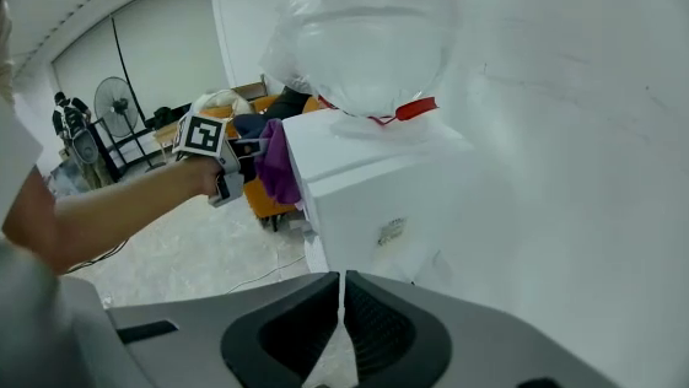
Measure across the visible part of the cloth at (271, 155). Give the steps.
Real size ≈ 17.3 cm
Edges: (264, 128), (283, 203)
Apparent size = √((283 − 264)² + (203 − 128)²) = 77 px
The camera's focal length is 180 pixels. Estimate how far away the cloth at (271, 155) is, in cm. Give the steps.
Distance from the camera = focal length × real size ÷ apparent size = 180 × 17.3 ÷ 77 = 40.4 cm
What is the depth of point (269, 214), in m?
1.070
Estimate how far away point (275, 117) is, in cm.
140.4
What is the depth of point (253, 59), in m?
2.208
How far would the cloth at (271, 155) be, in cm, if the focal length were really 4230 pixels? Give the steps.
Distance from the camera = focal length × real size ÷ apparent size = 4230 × 17.3 ÷ 77 = 950.4 cm
